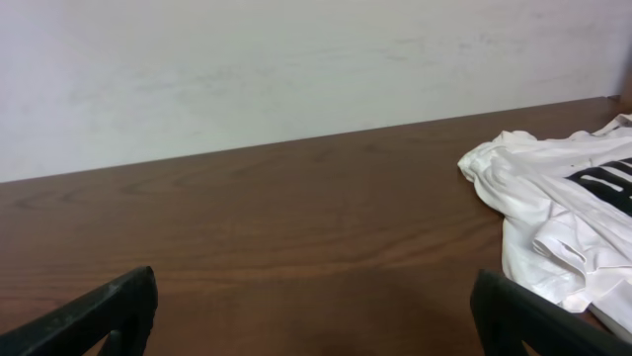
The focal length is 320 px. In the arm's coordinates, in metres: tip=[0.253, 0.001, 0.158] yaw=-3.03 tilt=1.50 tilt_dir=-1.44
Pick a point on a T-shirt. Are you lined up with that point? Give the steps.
T-shirt: pixel (563, 218)
Spot straight below the gripper: below the picture
Error right in the picture ≈ 0.198 m
Error up in the picture ≈ 0.164 m
Picture right, in the arm's axes = (cos(yaw), sin(yaw)) = (cos(-3.03), sin(-3.03)) = (-0.994, -0.111)
Picture up, in the arm's axes = (-sin(yaw), cos(yaw)) = (0.111, -0.994)
Move = error right × picture right + error up × picture up = 0.198 × (-0.994, -0.111) + 0.164 × (0.111, -0.994) = (-0.179, -0.185) m
New position = tip + move = (0.253, 0.001) + (-0.179, -0.185) = (0.074, -0.184) m
Length of the move = √((-0.179)² + (-0.185)²) = 0.257 m
Lined up (within 0.02 m)? 0.257 ≥ 0.02, so no
